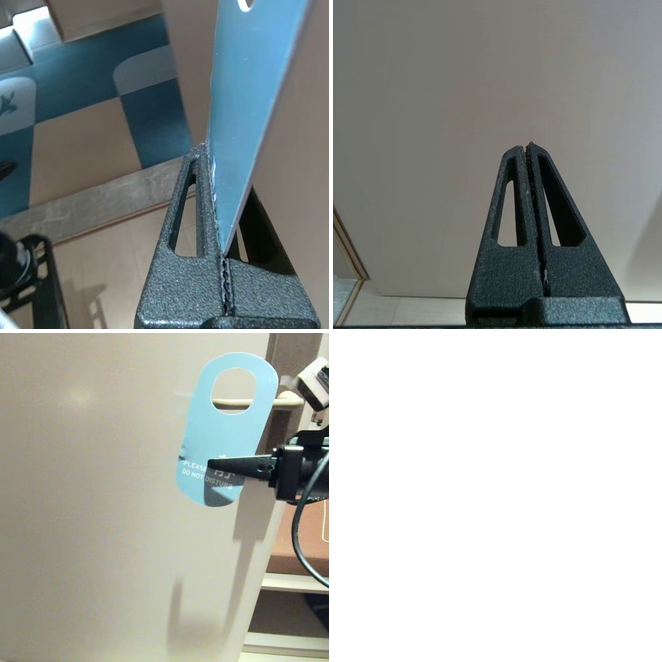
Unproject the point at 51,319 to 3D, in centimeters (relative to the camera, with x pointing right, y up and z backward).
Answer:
(-16.8, -23.1, -50.5)

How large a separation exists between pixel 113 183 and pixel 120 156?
173 mm

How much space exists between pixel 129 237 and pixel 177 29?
0.74m

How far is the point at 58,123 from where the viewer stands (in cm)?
182.1

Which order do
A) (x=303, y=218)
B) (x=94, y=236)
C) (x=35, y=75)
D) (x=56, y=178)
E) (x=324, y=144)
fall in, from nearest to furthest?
1. (x=324, y=144)
2. (x=303, y=218)
3. (x=94, y=236)
4. (x=56, y=178)
5. (x=35, y=75)

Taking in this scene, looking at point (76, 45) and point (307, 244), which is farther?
point (76, 45)

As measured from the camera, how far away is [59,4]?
7.890ft

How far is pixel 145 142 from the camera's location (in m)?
1.57

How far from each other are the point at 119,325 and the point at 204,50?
2.679ft

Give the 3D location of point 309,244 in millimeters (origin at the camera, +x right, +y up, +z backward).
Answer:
(188, -103, -426)

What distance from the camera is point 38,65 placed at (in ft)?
7.77

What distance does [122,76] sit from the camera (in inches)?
80.32

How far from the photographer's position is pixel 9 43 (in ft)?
7.60

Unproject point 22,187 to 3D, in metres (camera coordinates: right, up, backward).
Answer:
(-0.626, -0.103, -1.519)

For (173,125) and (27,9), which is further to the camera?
(27,9)

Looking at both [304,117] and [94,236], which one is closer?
[304,117]

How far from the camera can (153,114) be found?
5.589 ft

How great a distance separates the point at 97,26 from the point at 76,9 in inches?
7.03

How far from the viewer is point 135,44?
2.29m

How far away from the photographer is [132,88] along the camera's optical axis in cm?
191.3

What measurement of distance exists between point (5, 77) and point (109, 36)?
764 millimetres

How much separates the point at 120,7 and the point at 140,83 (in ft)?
3.03

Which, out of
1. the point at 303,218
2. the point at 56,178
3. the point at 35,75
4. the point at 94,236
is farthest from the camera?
the point at 35,75
